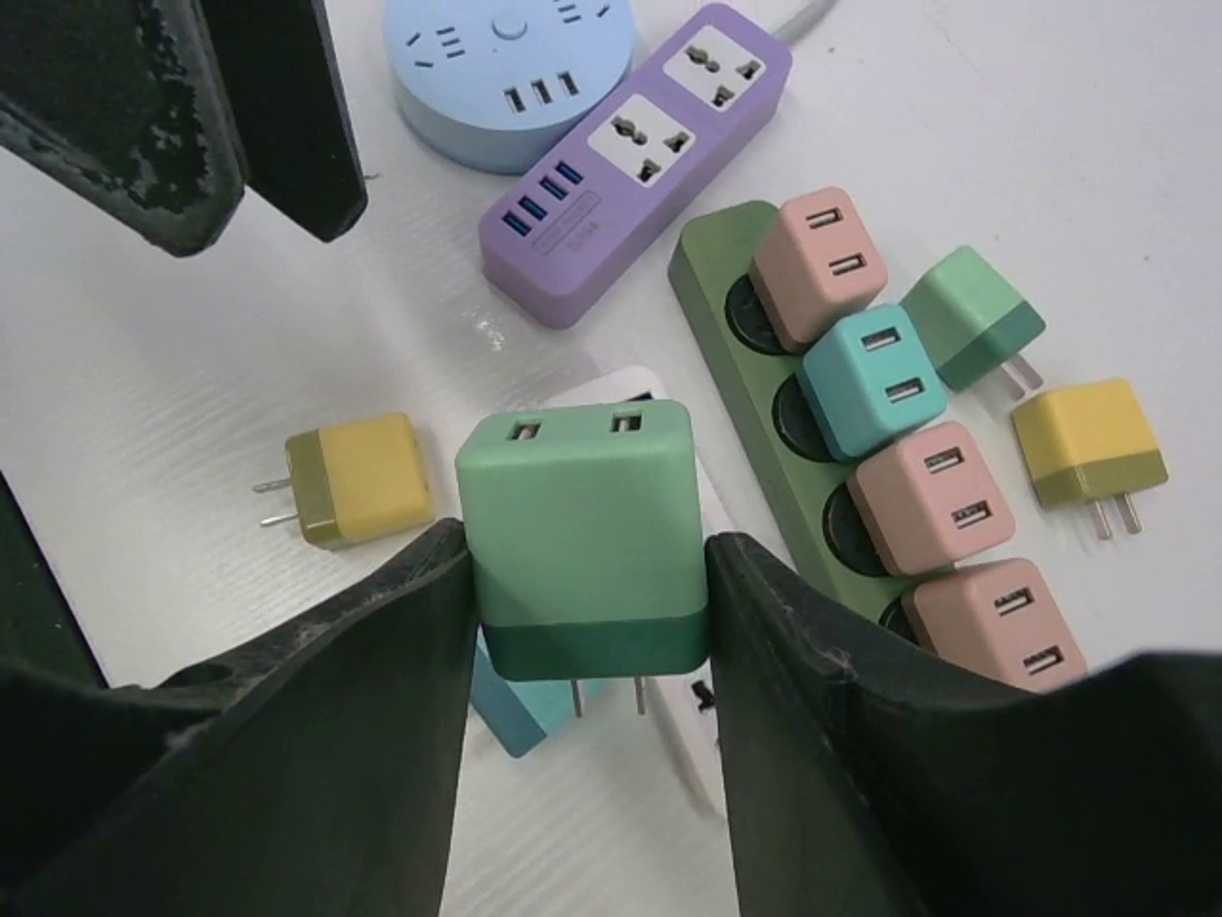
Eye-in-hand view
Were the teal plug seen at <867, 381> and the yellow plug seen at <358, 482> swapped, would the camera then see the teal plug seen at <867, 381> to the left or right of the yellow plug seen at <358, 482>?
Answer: left
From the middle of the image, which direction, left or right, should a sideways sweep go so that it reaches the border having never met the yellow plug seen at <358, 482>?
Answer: right
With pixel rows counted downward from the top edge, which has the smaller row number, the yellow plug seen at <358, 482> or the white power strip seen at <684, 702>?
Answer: the yellow plug
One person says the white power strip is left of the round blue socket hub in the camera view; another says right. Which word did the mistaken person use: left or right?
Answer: left
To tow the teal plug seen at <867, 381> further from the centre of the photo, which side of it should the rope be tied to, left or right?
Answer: right
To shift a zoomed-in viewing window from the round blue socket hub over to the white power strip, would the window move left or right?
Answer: right
